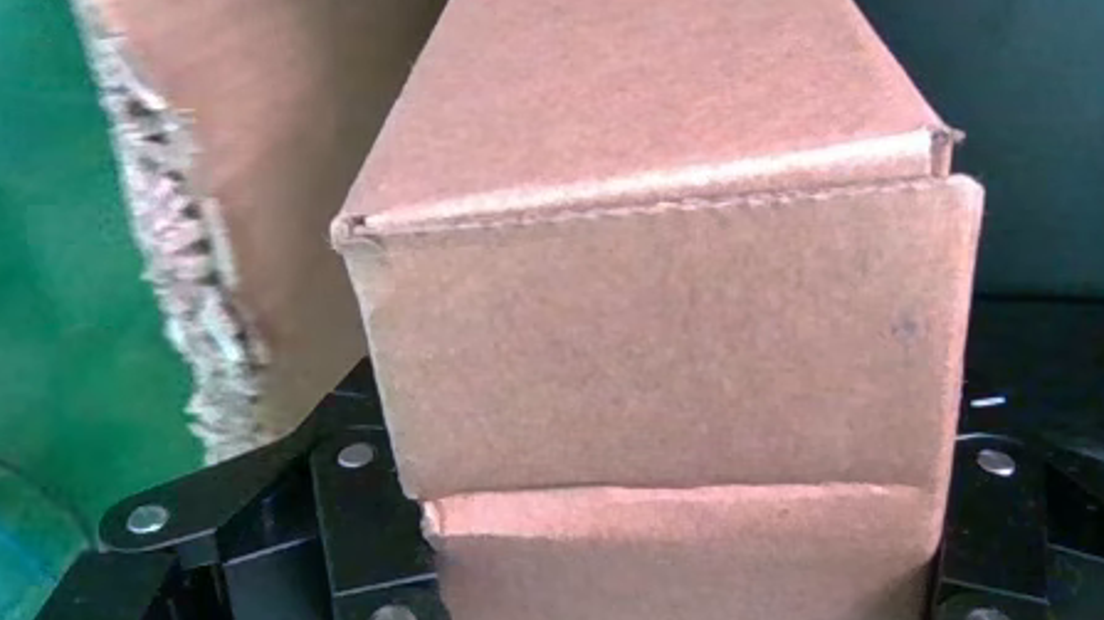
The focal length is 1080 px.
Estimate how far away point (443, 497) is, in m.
0.115
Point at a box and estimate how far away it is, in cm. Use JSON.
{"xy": [655, 233], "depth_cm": 9.8}
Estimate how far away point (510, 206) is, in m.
0.099
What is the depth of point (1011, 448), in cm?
13.3
